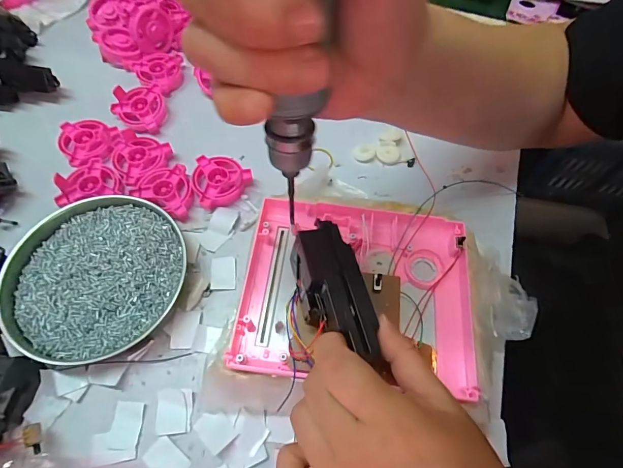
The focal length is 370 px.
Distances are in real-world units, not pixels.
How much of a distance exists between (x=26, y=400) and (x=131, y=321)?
81mm

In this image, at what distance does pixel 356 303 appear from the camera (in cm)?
23.3

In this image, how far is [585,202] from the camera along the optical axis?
35.22 inches

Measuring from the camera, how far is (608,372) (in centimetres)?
59.8

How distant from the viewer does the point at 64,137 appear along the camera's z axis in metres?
0.362

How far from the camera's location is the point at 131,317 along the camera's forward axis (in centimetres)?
28.4

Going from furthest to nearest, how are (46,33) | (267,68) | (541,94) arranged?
1. (46,33)
2. (541,94)
3. (267,68)

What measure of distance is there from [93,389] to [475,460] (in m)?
0.252

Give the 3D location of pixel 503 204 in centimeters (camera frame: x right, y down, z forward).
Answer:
(18.6, -2.9, 35.6)

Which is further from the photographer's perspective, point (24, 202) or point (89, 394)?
point (24, 202)

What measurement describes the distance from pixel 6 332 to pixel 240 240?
0.179 m

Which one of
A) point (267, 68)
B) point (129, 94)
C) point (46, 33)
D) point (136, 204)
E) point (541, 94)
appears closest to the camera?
point (267, 68)

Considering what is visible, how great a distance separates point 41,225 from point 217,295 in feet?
0.510

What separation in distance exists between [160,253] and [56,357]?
3.97 inches

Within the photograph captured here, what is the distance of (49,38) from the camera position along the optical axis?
443 millimetres

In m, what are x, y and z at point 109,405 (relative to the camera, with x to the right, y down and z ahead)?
(-0.144, 0.122, 0.262)

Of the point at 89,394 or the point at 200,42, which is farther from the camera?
the point at 89,394

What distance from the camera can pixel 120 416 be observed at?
0.259 metres

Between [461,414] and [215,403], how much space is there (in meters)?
0.160

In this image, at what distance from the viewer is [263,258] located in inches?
11.28

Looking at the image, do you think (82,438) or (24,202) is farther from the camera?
(24,202)

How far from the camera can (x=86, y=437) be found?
252 millimetres

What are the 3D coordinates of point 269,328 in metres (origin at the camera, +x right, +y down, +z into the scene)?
(-0.030, 0.067, 0.263)
